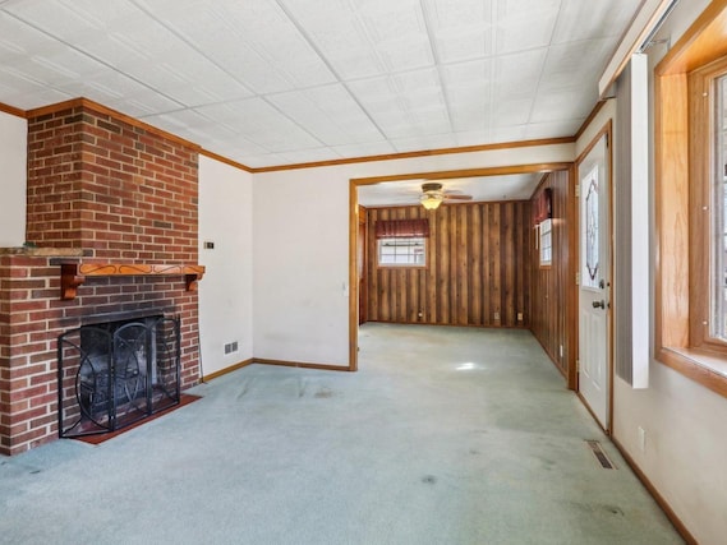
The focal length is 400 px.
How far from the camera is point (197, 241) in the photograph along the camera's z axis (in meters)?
4.00

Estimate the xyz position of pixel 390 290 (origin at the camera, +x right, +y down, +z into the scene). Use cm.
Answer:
(55, 37, 845)

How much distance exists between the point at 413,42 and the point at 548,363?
4.11 meters

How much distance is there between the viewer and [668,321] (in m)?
1.98

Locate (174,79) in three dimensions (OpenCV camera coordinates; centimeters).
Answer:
(-124, -126, 257)

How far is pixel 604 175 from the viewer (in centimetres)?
291

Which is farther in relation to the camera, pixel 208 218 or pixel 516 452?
pixel 208 218

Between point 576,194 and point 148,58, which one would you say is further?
point 576,194

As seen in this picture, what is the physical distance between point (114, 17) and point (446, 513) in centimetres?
289

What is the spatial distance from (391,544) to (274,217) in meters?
3.80

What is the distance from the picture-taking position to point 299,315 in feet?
15.5

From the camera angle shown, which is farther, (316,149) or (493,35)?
(316,149)

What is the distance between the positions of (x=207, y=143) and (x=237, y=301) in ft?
5.81

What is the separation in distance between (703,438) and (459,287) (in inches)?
251

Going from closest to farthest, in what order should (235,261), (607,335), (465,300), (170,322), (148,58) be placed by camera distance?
(148,58), (607,335), (170,322), (235,261), (465,300)

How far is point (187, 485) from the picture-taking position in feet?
6.99

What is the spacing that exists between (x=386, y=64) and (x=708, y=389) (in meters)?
2.25

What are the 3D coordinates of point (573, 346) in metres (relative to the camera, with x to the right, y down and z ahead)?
(1.96, 0.69, 3.86)

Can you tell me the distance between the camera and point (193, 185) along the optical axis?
3929 millimetres

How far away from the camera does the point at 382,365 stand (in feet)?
15.7

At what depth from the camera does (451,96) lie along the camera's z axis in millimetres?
2903

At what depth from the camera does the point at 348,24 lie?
2037mm

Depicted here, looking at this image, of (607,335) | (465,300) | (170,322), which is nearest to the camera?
(607,335)
